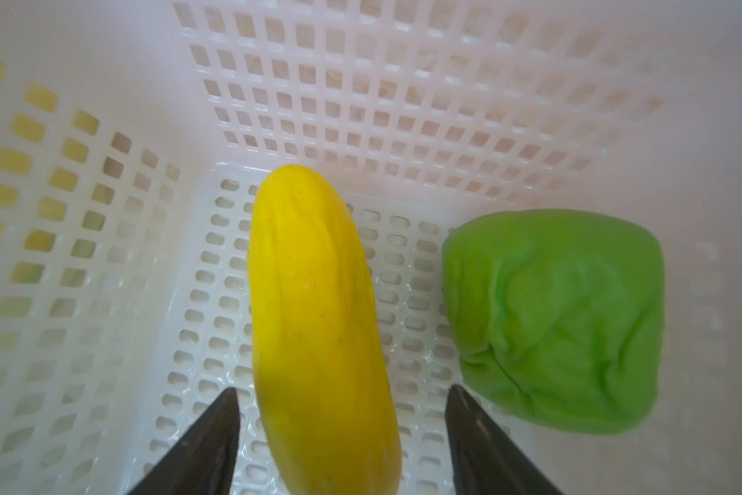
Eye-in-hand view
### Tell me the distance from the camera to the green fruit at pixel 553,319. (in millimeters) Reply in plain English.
I'd say 95 mm.

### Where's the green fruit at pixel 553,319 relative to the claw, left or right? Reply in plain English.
Right, I think.

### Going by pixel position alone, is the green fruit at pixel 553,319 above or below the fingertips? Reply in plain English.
In the frame, the green fruit at pixel 553,319 is above the fingertips.

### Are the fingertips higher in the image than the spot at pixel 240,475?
Yes.

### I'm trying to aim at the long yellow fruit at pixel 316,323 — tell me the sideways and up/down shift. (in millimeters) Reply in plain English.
Go 6 mm to the left and 23 mm up.

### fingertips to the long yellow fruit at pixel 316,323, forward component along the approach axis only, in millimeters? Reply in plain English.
8 mm in the pointing direction.

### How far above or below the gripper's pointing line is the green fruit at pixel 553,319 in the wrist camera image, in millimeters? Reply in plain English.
Move 22 mm up.

